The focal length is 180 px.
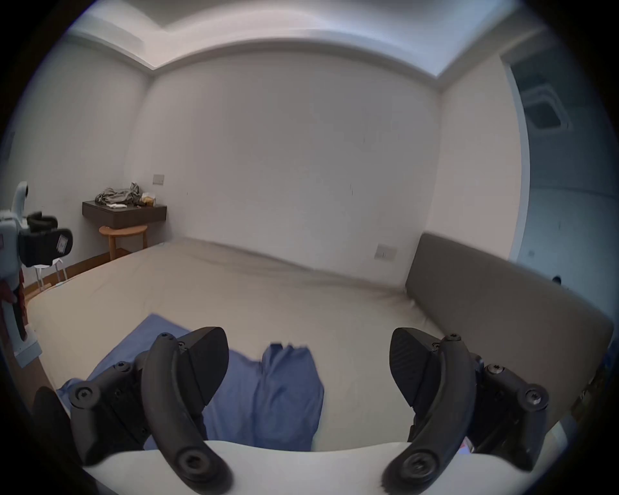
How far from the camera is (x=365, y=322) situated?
844mm

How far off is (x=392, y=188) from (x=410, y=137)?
0.482m

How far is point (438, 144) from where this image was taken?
44.74 inches

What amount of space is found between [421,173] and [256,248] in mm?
1465

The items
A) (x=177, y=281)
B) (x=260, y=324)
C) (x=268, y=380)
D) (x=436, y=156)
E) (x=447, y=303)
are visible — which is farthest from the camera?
(x=436, y=156)

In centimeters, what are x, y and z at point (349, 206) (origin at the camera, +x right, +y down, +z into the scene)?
(29.9, -30.7, 131.4)

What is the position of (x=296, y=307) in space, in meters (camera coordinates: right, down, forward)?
(-0.066, 0.292, 0.860)

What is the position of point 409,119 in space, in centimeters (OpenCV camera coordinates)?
(81.6, -105.5, 111.0)

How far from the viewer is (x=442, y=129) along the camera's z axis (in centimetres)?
107.1

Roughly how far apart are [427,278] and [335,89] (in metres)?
1.593

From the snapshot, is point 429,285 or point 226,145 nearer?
point 429,285

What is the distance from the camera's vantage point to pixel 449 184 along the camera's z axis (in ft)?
3.394

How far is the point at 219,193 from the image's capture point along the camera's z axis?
133.6cm

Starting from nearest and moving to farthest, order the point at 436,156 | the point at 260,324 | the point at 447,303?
the point at 260,324 → the point at 447,303 → the point at 436,156

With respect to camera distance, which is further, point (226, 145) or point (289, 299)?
point (226, 145)

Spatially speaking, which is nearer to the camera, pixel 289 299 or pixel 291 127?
pixel 289 299

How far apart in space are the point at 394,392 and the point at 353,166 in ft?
4.432

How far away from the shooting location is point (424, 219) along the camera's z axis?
1294 mm

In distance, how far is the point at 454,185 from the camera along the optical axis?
0.973 metres

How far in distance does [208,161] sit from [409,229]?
5.726 ft

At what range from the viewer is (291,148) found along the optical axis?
1.235 m

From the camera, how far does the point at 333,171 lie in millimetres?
1262

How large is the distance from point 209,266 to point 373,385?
1.064m
